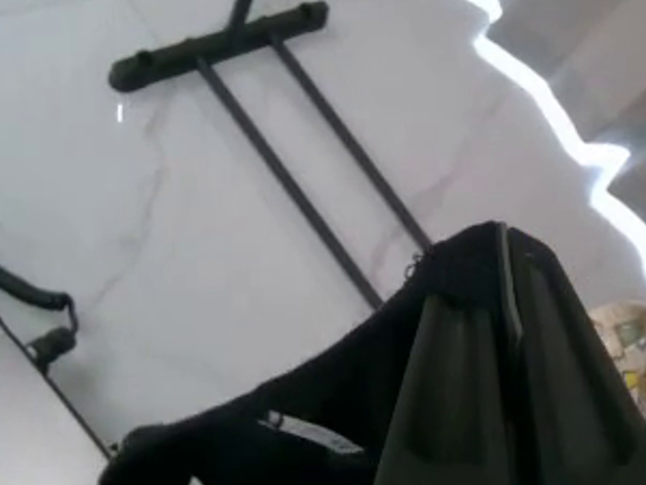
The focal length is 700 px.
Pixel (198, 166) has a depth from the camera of 109.1 centimetres.
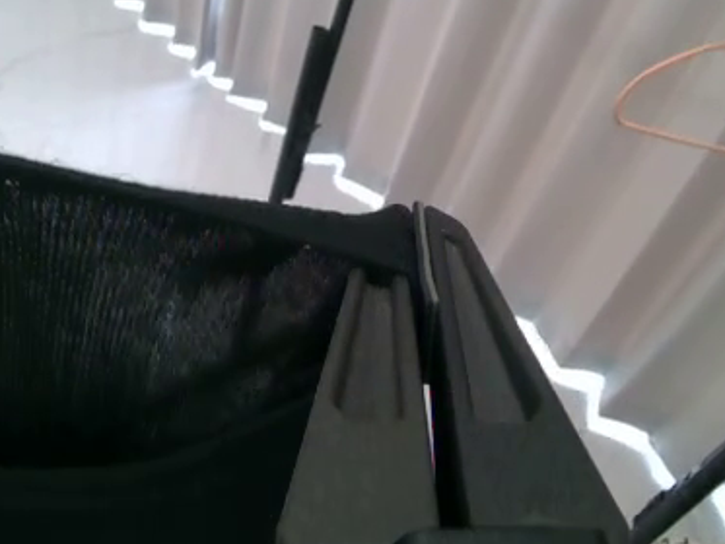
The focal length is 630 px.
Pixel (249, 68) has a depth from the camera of 181.1 centimetres.
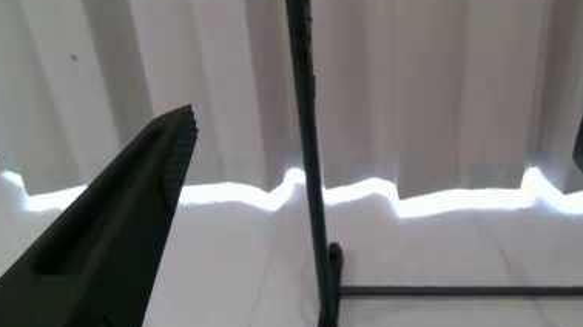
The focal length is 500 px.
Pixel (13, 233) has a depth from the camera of 126.2 centimetres.
